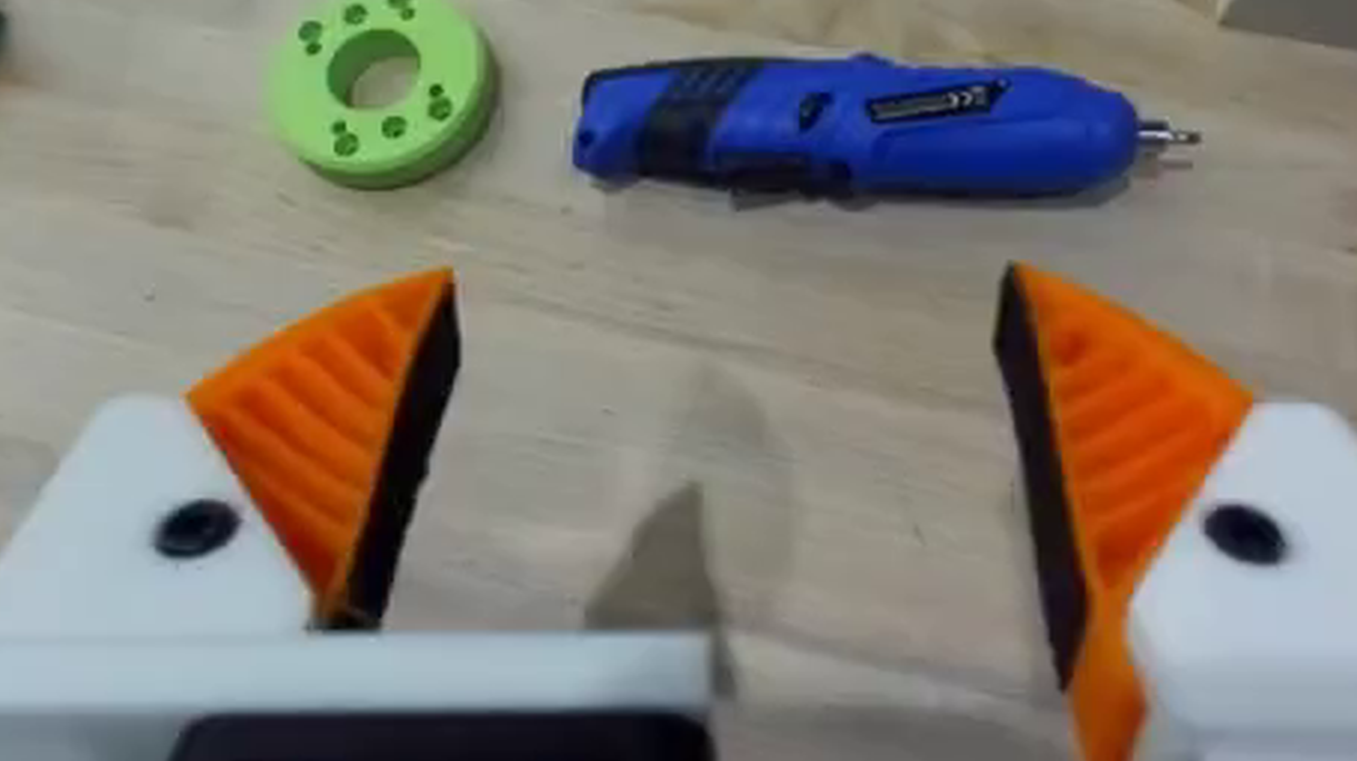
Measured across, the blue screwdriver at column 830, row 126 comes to 0.048 meters.
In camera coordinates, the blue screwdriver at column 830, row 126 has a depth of 0.390 meters.
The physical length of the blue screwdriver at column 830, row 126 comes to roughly 0.226 meters.
